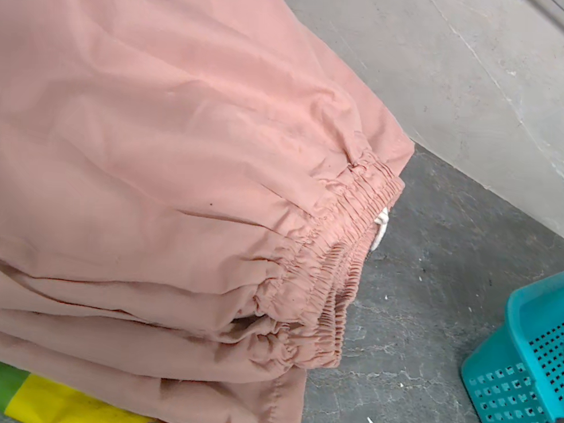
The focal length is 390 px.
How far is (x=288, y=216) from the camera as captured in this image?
0.252 m

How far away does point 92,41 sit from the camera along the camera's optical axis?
25.5 cm

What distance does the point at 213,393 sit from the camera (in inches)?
8.20

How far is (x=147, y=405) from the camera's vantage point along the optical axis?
0.203 metres

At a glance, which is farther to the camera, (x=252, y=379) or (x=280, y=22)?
(x=280, y=22)

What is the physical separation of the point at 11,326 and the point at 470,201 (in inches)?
20.21

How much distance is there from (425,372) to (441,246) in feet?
0.522

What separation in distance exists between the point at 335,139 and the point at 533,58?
13.82 inches

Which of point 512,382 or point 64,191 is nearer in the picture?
point 64,191

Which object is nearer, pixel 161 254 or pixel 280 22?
pixel 161 254

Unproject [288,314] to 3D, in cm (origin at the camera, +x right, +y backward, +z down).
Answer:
(0.5, -22.1, 5.5)

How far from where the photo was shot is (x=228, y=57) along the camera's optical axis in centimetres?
26.9

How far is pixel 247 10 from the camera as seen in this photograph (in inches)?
11.12

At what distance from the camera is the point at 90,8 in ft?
0.835

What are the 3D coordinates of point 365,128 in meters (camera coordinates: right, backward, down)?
(0.070, -0.311, -0.063)

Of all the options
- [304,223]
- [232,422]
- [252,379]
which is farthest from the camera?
[304,223]

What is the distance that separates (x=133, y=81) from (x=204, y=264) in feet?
0.377

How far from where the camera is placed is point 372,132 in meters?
0.314

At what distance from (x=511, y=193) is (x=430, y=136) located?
0.568 ft

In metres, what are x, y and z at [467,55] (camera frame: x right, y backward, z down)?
(0.242, -0.473, -0.190)

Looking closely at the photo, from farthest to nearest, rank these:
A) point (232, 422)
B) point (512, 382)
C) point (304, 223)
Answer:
point (512, 382) → point (304, 223) → point (232, 422)

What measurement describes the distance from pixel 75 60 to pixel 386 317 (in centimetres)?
29.7

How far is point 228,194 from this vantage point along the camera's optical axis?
24.6 centimetres
